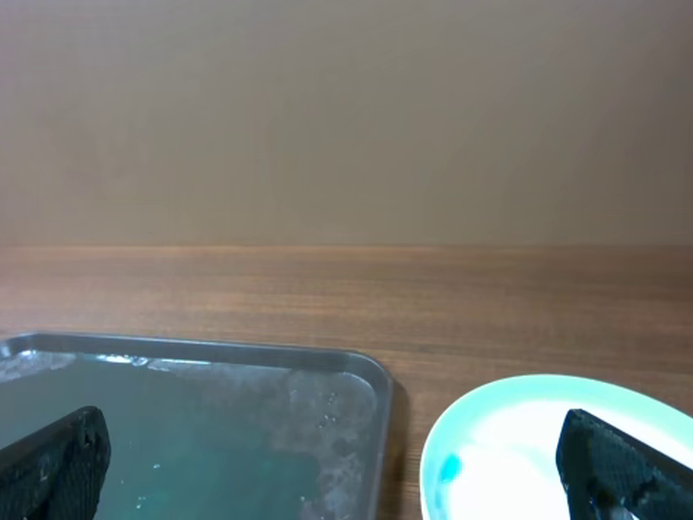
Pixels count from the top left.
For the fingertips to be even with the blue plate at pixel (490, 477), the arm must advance 0.132 m.
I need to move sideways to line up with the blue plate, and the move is 0.095 m right.
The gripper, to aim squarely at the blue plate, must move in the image down.
